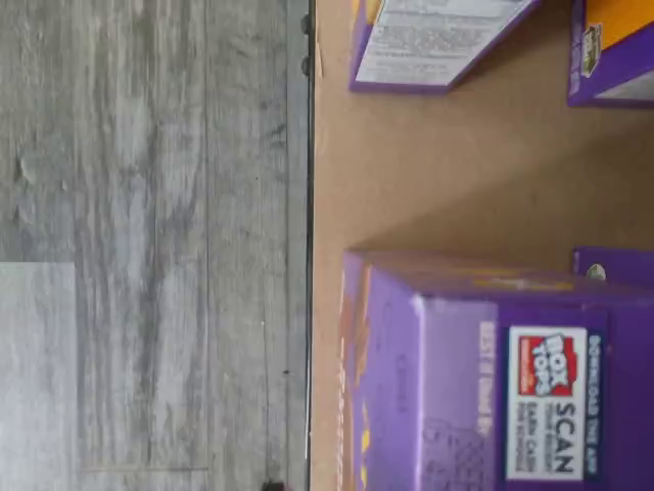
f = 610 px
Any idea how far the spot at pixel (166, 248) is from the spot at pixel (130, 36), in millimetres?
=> around 123 mm
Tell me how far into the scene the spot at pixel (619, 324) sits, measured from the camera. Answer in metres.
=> around 0.102 m
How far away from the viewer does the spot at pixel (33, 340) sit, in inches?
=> around 14.3 in
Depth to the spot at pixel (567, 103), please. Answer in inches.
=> around 11.8 in
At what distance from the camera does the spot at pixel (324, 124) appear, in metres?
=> around 0.298 m
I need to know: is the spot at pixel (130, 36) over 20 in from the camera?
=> no
